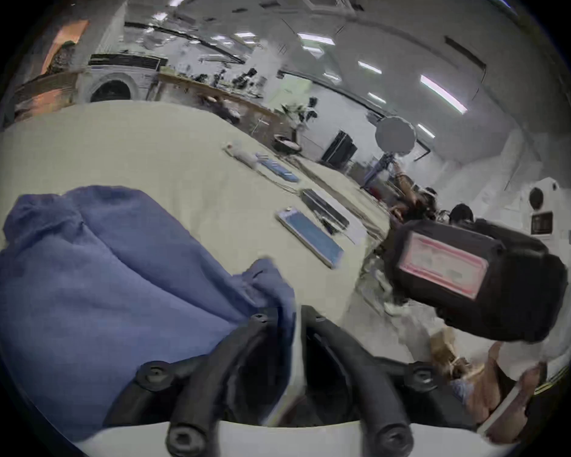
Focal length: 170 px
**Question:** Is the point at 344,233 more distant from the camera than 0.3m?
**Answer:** yes

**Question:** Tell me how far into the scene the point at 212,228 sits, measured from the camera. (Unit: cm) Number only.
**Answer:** 22.9

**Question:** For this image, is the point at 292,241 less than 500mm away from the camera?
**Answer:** yes

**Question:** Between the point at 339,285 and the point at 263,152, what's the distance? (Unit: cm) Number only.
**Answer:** 61.2

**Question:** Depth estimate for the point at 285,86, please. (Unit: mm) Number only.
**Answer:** 4064

